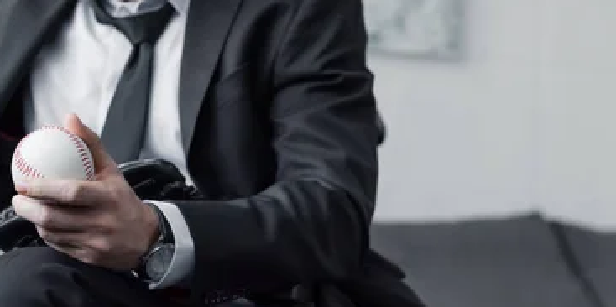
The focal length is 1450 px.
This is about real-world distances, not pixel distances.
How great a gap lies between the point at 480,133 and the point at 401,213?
0.35 m

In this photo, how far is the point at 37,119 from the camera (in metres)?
1.81

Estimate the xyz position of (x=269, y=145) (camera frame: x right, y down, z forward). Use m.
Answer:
(-0.05, -0.01, 1.70)

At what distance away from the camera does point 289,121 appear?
5.42 ft

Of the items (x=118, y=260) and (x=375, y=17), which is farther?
(x=375, y=17)

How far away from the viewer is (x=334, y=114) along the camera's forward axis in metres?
1.66

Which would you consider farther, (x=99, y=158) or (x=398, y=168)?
(x=398, y=168)

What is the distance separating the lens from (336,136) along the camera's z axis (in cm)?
164

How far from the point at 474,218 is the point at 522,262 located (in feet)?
0.60

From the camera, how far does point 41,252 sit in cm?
134

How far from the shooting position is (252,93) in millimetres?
1702

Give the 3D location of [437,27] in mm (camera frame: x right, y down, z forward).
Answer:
(363, -354, 4093)

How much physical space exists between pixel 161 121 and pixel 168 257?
0.35 meters

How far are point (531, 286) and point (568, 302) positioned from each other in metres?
0.11

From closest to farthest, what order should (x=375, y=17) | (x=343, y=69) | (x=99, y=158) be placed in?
1. (x=99, y=158)
2. (x=343, y=69)
3. (x=375, y=17)

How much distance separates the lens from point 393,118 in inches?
157

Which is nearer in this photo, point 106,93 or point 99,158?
point 99,158

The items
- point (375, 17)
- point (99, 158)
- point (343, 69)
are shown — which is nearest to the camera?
point (99, 158)

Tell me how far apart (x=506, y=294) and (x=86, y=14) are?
82.9 inches

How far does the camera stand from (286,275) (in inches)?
58.8

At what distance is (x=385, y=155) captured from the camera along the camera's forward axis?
4.00m

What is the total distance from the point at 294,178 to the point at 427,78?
251 cm

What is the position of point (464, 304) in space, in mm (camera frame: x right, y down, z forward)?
(390, 378, 3634)
